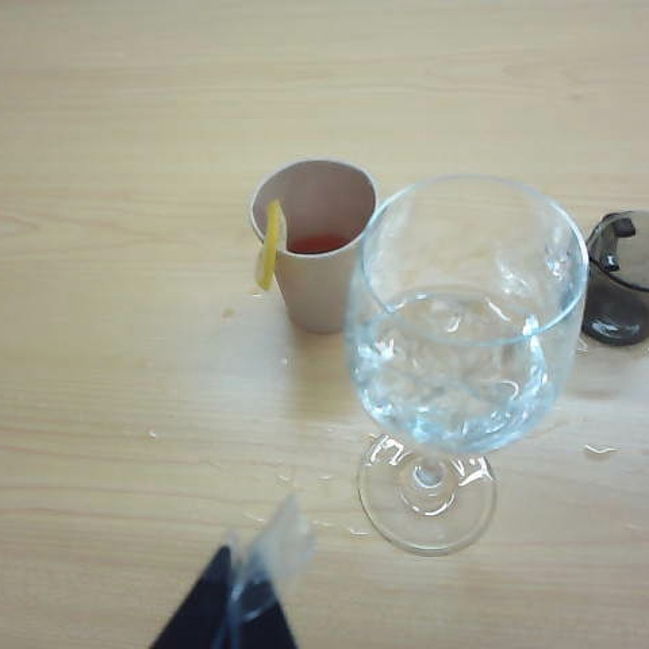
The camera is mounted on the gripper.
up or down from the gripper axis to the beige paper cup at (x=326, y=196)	down
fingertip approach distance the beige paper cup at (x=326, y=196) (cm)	30.5
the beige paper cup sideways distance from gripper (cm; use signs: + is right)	2.5
